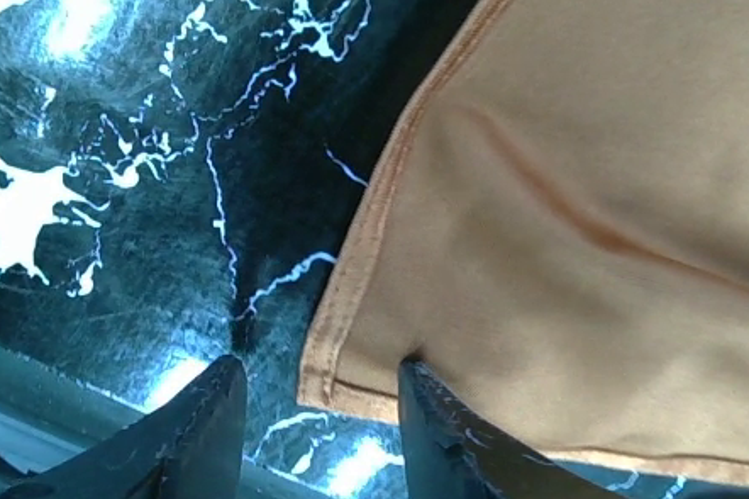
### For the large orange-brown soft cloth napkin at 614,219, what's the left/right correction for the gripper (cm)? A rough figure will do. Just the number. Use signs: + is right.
6

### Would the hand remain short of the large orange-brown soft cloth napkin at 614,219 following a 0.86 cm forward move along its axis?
yes

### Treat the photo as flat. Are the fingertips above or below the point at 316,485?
above

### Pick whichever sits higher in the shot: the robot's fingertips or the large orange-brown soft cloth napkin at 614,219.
the large orange-brown soft cloth napkin at 614,219

